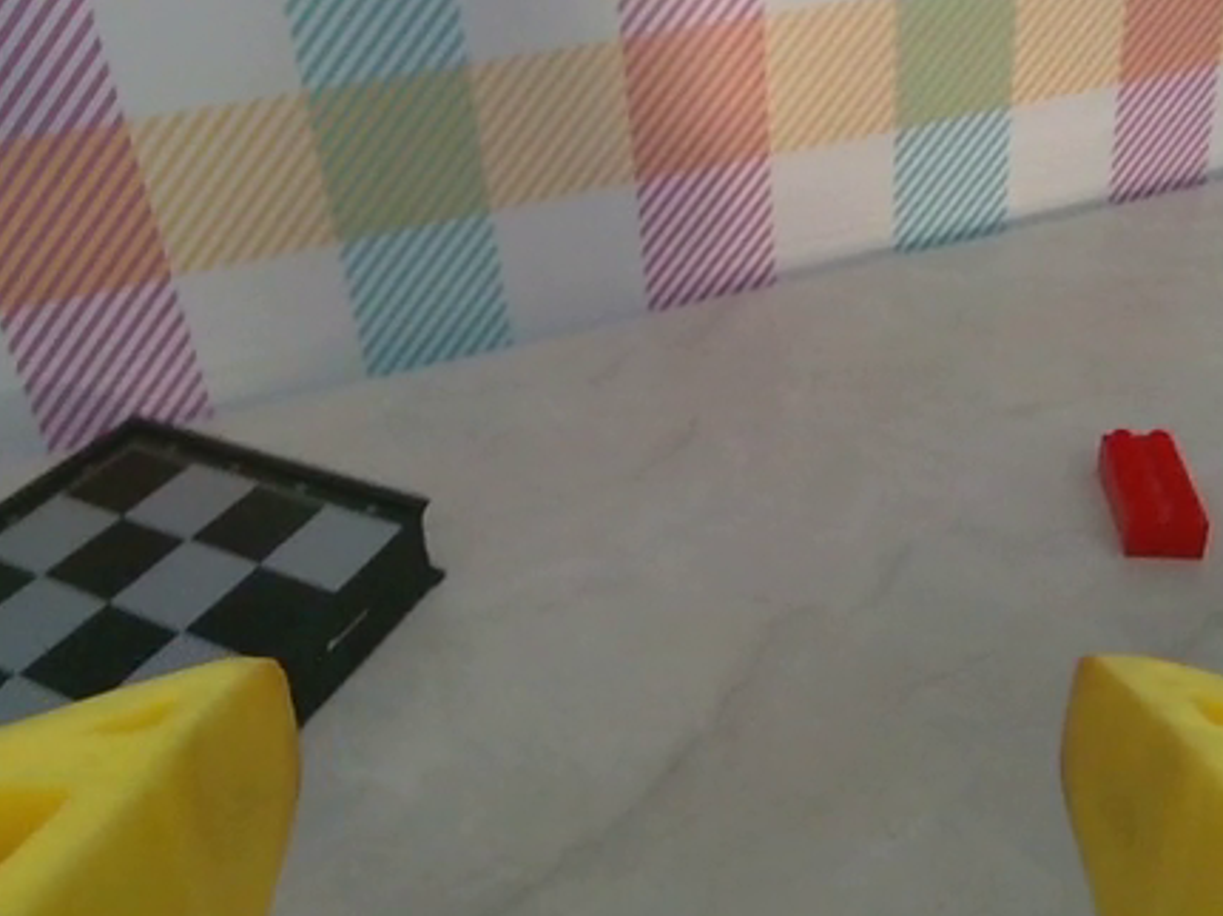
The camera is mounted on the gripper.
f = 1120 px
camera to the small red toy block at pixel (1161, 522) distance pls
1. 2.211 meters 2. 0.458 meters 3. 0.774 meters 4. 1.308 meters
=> 2
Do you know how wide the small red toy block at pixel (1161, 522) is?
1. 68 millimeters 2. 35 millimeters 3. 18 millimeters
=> 2
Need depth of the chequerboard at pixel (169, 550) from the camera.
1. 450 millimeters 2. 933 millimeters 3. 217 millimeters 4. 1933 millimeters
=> 1
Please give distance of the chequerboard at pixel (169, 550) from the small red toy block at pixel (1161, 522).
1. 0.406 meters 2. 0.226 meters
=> 1
